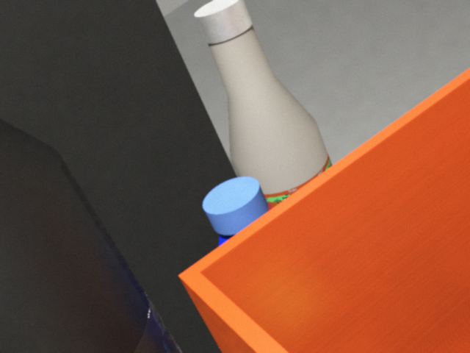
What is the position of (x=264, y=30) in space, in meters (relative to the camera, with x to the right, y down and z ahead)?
(0.190, -0.932, 3.896)

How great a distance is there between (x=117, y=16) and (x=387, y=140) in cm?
37.8

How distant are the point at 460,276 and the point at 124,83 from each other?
379mm

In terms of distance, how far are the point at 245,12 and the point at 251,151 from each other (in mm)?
83

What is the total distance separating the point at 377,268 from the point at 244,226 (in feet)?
0.227

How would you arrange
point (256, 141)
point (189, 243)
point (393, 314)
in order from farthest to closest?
point (189, 243) → point (256, 141) → point (393, 314)

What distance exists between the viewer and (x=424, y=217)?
307 mm

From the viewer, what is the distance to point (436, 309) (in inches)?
13.07

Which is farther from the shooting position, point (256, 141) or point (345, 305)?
point (256, 141)

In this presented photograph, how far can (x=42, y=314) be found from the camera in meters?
0.216

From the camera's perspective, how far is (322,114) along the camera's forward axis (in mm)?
2607

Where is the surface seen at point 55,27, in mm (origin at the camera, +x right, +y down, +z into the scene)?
(-160, -132, 543)

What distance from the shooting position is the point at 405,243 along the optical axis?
1.003ft

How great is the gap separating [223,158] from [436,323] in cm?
39.3

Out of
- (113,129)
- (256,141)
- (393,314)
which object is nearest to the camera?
(393,314)

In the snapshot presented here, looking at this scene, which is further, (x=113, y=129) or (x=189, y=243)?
(x=189, y=243)

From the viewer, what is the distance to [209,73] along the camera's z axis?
11.871ft

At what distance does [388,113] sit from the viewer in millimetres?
2391

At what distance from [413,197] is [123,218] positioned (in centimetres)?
37.4

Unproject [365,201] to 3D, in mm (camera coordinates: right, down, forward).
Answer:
(61, 12, 285)

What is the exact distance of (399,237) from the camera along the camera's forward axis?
0.302 meters

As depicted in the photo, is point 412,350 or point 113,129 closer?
point 412,350

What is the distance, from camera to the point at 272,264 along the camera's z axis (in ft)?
0.877
